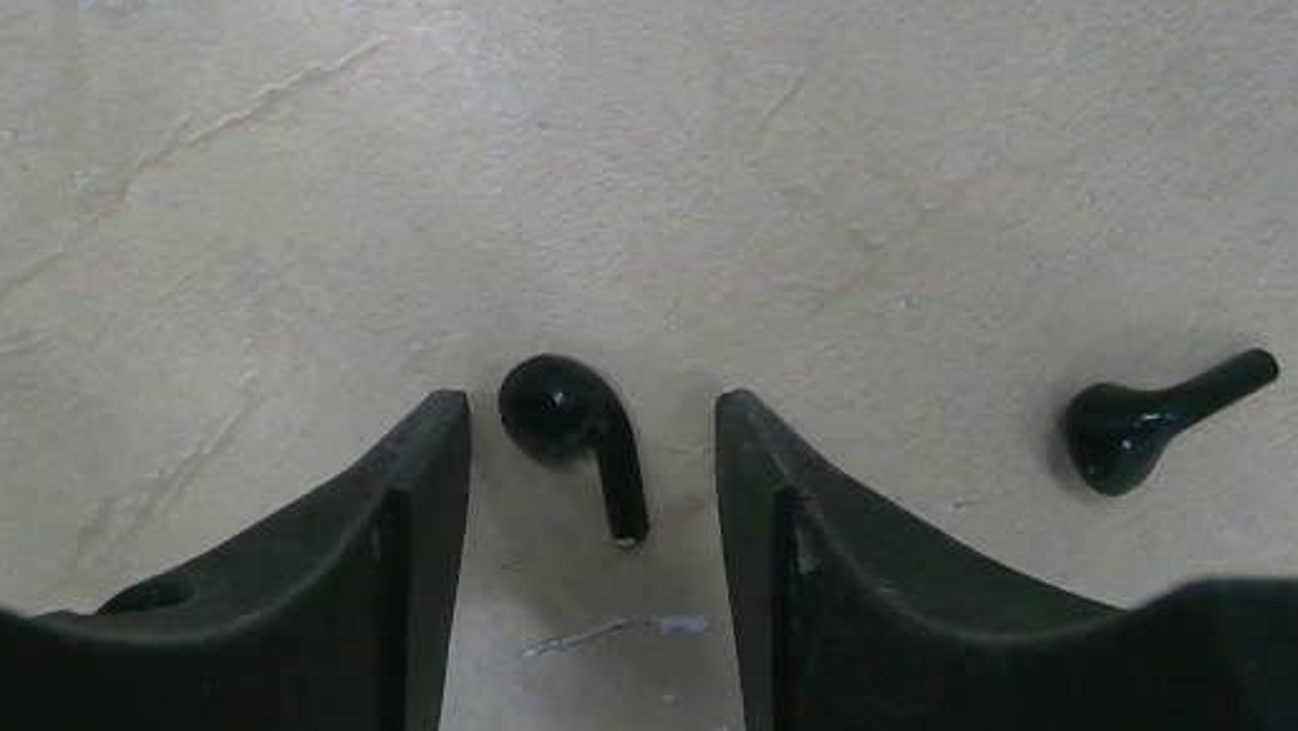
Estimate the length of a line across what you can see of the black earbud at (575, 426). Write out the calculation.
Actual size ≈ 2.8 cm
Edge pixels: (516, 369), (644, 493)
Size in pixels = √((644 - 516)² + (493 - 369)²) = 178 px
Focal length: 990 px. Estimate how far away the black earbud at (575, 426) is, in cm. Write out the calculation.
Distance = focal length × actual size / size in pixels = 990 × 2.8 / 178 = 15.6 cm
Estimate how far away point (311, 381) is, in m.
0.158
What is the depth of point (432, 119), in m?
0.152
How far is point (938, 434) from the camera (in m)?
0.153
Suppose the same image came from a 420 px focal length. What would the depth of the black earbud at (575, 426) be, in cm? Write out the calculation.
Distance = focal length × actual size / size in pixels = 420 × 2.8 / 178 = 6.6 cm
